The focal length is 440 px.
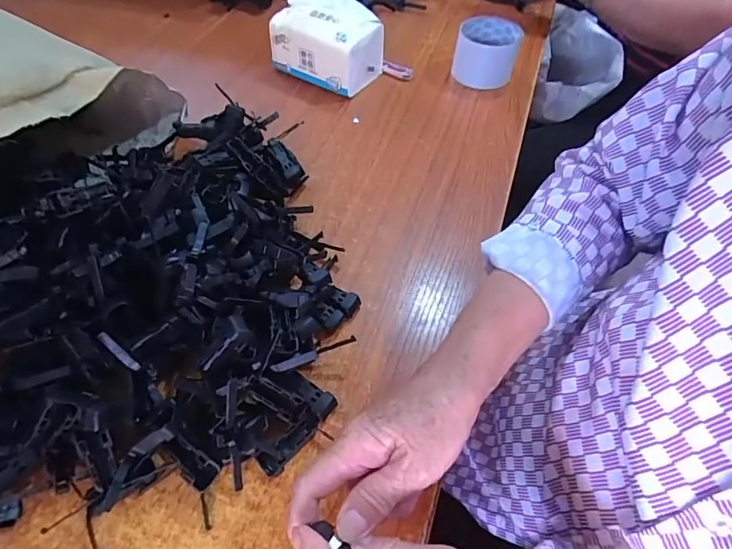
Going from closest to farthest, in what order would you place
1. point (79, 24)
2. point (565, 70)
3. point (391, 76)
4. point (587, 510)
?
point (587, 510) → point (391, 76) → point (79, 24) → point (565, 70)

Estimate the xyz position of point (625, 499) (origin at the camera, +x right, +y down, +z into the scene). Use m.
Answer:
(0.154, 0.134, 0.268)

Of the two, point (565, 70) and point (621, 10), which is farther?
point (565, 70)

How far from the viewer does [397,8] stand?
72.9 centimetres

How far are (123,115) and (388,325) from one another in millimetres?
423

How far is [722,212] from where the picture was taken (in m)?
0.206

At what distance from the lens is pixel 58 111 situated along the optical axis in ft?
1.246

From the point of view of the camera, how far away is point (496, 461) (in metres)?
0.389

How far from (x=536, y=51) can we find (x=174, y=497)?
72.8cm

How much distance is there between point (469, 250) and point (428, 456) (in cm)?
25.0

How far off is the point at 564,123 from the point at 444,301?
1.666 feet

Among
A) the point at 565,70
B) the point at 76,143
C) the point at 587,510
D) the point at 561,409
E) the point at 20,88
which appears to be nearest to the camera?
the point at 587,510

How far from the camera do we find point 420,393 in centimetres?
26.0

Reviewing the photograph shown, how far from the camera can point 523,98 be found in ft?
1.964

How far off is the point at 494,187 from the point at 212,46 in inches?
19.86

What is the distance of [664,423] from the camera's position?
0.742ft

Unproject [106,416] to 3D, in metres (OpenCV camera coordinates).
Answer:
(-0.176, 0.096, 0.292)

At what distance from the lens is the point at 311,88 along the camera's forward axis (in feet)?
1.971

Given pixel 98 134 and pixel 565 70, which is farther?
pixel 565 70

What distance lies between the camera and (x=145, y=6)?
0.731 meters

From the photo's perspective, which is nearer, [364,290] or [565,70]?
[364,290]

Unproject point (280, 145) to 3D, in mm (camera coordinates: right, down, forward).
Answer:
(-94, -141, 473)

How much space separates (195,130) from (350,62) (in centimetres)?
21.1
